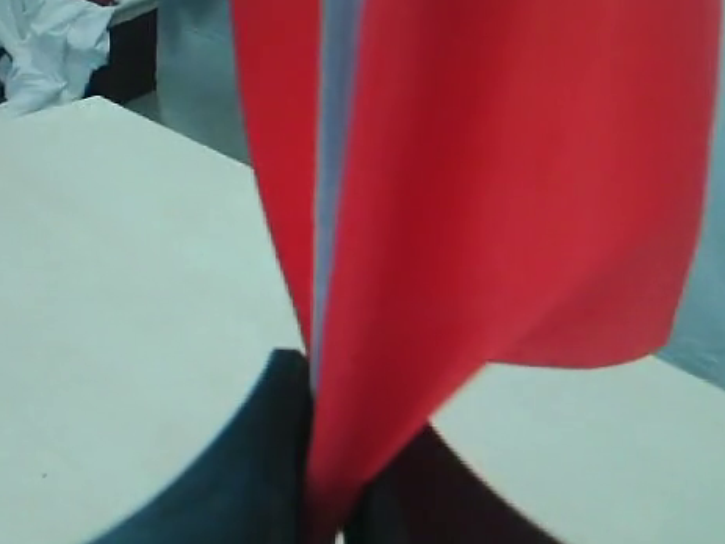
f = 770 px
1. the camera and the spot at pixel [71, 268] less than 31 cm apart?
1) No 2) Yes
1
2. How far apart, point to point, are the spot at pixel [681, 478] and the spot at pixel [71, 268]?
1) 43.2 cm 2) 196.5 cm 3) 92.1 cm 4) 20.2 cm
1
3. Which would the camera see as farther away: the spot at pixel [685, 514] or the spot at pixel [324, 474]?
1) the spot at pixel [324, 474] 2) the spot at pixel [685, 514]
2
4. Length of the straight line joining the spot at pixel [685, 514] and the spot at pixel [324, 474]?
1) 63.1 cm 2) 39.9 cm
2
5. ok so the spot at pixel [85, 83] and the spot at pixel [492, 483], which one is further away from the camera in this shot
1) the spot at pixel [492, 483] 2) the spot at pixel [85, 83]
2
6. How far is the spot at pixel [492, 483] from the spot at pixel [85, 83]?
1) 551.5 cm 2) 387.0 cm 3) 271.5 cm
3
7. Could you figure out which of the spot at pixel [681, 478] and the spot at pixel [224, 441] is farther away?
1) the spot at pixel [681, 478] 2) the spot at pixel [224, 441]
1
